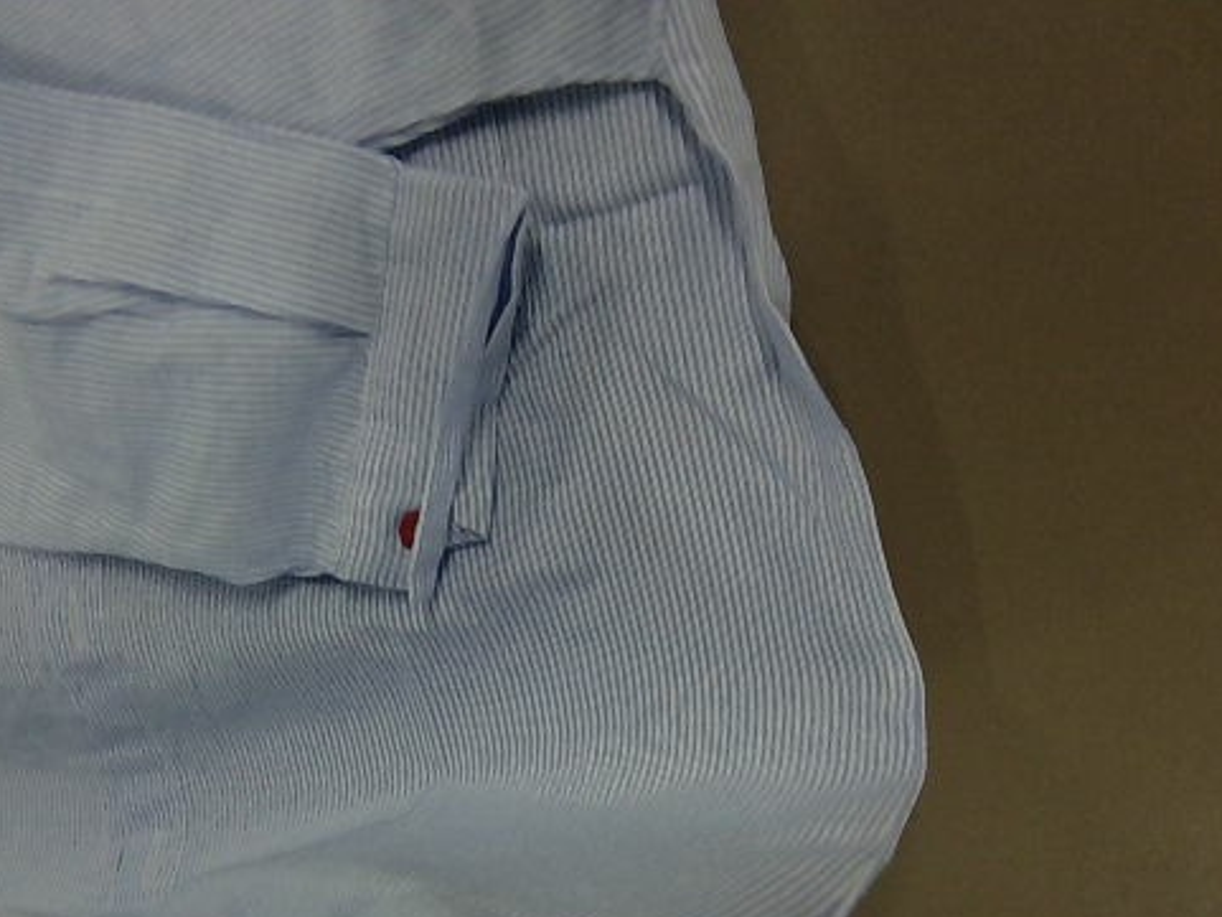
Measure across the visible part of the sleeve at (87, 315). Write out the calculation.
Physical size ≈ 14.5 cm
Opposite edges: (48, 548), (125, 100)
Apparent size = √((125 - 48)² + (548 - 100)²) = 455 px
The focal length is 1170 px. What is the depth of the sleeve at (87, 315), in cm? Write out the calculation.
Depth = focal length · physical size / apparent size = 1170 · 14.5 / 455 = 37.3 cm
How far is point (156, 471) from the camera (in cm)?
36.4
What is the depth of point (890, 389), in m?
0.294
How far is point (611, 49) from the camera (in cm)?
28.9
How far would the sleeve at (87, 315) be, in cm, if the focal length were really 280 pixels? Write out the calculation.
Depth = focal length · physical size / apparent size = 280 · 14.5 / 455 = 8.9 cm
